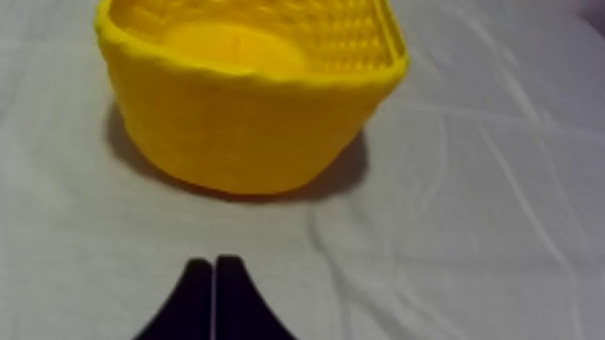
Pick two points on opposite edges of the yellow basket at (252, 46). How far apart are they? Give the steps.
True size ≈ 16.4 cm
Opposite edges: (96, 18), (390, 91)
Apparent size = √((390 - 96)² + (91 - 18)²) = 303 px
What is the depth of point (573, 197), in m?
0.396
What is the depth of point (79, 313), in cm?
26.7
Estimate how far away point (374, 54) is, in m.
0.341
